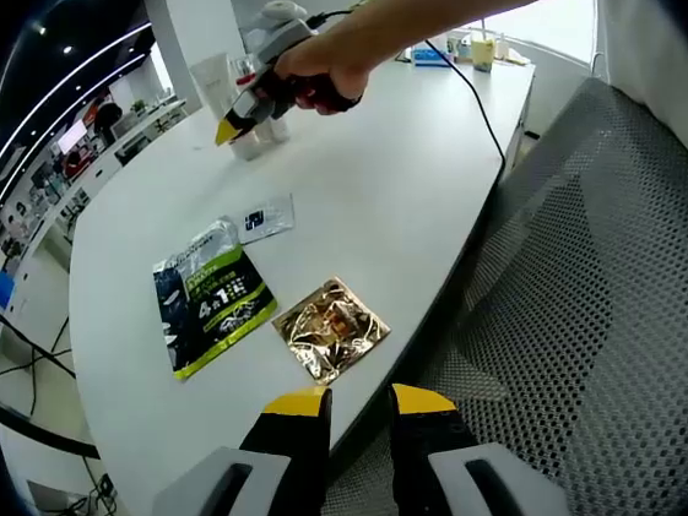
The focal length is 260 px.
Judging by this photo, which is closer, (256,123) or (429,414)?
(429,414)

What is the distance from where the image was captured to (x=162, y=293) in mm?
227

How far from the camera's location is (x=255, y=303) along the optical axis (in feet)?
0.657

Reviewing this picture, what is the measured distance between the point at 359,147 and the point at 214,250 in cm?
22.8

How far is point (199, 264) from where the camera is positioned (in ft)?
0.788

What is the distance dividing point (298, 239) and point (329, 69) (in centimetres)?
17.2

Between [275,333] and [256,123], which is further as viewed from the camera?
[256,123]

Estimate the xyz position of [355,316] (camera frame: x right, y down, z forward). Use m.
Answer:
(0.008, 0.042, 0.180)

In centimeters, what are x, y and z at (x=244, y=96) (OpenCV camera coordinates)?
(-10.9, -17.7, 22.7)

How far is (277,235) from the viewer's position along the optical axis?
246mm

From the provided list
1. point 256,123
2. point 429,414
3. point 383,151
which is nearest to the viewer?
point 429,414

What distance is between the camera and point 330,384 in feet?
0.501

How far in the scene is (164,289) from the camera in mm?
230

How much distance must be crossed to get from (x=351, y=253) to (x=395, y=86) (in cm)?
53.3

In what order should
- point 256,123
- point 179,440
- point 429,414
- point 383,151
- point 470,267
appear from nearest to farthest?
point 429,414
point 179,440
point 470,267
point 256,123
point 383,151

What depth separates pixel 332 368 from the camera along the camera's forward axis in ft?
0.521

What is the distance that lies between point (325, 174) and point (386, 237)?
128 mm

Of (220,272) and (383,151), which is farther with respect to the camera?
(383,151)

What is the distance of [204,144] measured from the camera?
19.66 inches

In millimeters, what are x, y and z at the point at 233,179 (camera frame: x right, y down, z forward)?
(-161, -115, 342)

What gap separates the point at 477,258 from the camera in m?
0.208

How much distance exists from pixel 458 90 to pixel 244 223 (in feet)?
1.856

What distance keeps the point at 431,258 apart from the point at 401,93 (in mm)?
462
